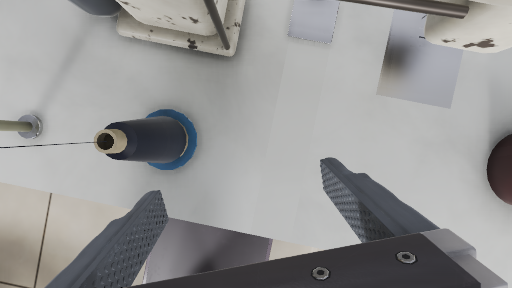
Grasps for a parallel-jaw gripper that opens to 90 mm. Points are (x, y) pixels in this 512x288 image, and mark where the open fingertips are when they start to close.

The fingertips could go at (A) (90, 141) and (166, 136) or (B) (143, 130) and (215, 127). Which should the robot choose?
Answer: A

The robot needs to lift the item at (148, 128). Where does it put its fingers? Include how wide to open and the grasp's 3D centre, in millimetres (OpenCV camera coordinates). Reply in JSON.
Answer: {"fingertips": [[131, 110], [133, 171]], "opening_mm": 58, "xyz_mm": [-117, -3, 248]}

